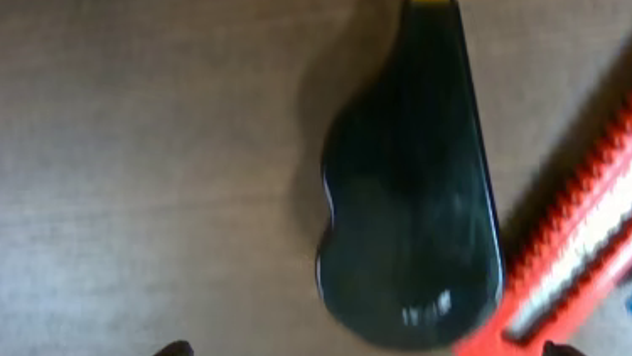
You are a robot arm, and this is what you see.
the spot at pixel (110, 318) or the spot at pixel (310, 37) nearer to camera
The spot at pixel (310, 37)
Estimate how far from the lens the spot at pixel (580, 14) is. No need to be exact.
Approx. 11 cm
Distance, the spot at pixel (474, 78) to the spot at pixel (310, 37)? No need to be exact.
Approx. 4 cm
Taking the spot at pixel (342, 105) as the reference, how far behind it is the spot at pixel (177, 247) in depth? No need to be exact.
Approx. 3 cm
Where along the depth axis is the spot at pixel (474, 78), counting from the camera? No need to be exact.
Approx. 12 cm
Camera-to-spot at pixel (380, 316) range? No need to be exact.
Approx. 14 cm
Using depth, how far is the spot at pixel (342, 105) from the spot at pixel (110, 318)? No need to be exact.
Approx. 11 cm
